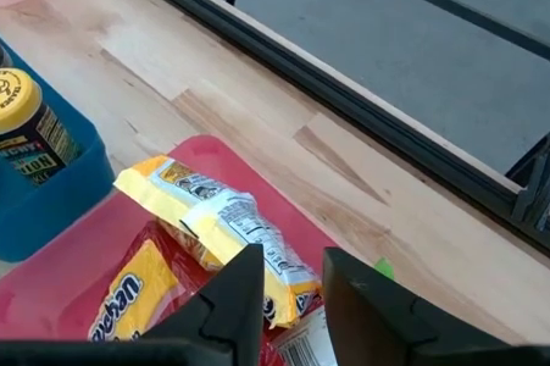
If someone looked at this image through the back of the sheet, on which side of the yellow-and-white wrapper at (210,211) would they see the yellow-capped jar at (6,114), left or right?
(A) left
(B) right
B
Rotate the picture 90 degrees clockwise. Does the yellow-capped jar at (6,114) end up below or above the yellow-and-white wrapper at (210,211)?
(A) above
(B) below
A
